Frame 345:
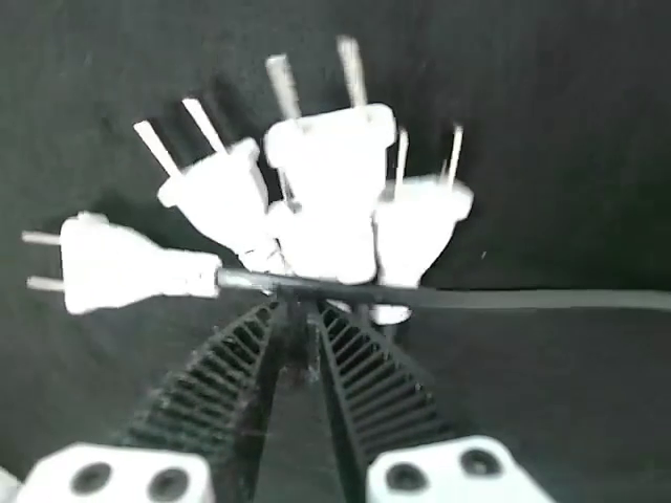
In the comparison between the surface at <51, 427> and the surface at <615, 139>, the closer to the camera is the surface at <615, 139>.
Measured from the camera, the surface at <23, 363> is six inches away.
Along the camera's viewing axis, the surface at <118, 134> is five inches out.
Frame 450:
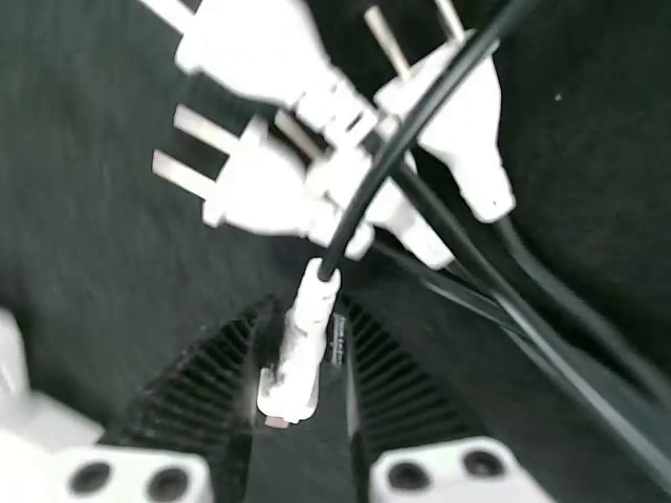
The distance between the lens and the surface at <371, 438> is three inches.
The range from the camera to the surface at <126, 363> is six inches.
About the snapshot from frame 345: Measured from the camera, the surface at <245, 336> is four inches away.
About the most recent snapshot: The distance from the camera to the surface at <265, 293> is five inches.
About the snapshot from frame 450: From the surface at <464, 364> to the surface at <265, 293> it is two inches.
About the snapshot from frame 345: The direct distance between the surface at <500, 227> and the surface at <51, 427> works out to six inches.
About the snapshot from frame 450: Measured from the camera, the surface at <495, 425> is five inches away.
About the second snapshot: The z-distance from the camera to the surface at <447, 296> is five inches.
